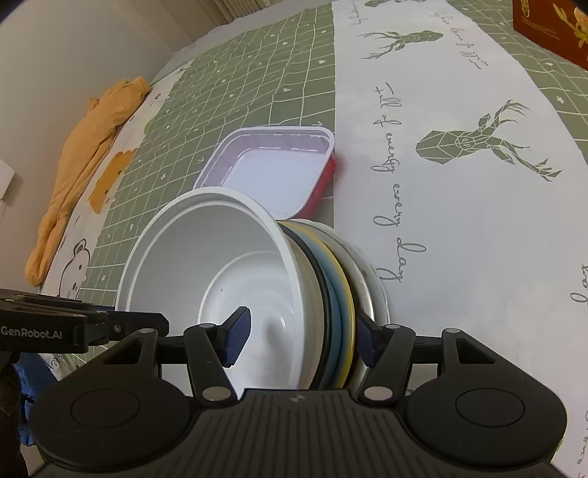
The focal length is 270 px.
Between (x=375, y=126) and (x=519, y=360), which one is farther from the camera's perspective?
(x=375, y=126)

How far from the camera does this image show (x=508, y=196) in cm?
18.9

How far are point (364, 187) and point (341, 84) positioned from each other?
0.664 ft

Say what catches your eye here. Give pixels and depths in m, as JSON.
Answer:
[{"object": "bowl", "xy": [221, 264], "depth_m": 0.172}, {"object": "orange cloth", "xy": [84, 154], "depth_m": 0.733}]

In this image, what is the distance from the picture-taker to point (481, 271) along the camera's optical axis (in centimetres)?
18.0

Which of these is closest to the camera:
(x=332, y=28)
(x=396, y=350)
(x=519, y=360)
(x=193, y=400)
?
(x=193, y=400)

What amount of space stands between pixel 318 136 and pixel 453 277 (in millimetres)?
193

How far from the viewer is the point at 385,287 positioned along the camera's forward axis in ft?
0.698

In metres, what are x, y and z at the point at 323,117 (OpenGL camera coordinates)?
(0.034, 0.171, -0.330)

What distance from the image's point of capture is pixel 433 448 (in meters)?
0.036

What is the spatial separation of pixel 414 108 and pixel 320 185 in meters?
0.163

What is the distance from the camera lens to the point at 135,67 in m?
1.022

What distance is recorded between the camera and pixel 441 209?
0.709 feet

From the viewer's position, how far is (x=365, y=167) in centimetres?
27.0

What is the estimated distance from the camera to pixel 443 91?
26.8 centimetres

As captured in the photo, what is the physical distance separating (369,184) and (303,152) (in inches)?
3.74

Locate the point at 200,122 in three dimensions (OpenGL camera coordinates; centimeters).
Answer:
(-19.3, 25.0, -48.1)

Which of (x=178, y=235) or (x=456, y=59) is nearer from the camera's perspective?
(x=178, y=235)
